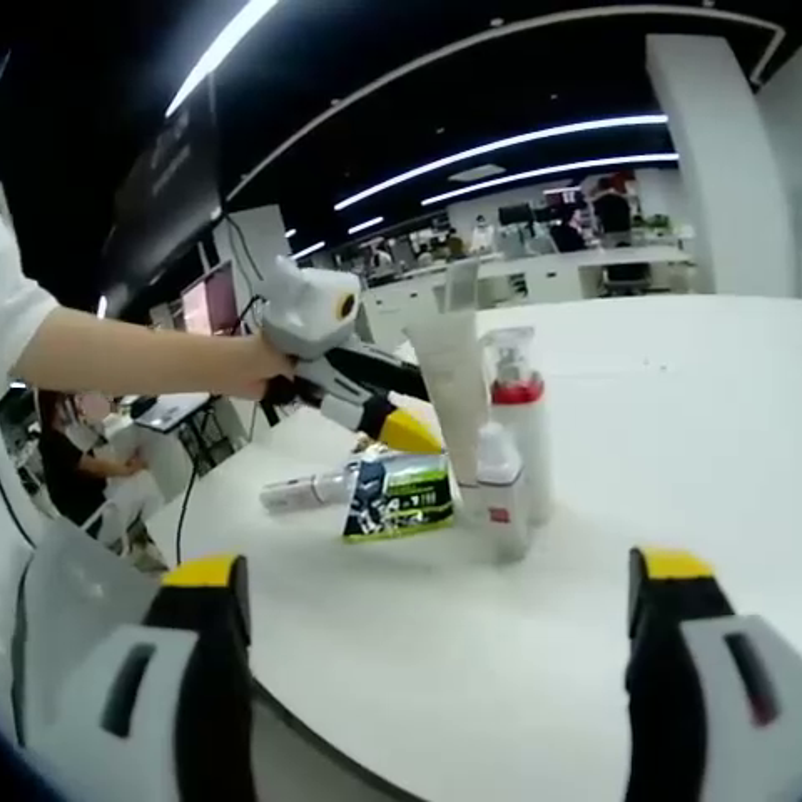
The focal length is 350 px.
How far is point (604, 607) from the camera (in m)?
0.190
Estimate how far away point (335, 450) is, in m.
0.519
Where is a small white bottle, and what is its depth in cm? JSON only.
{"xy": [502, 480], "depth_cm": 22.5}
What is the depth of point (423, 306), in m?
2.759
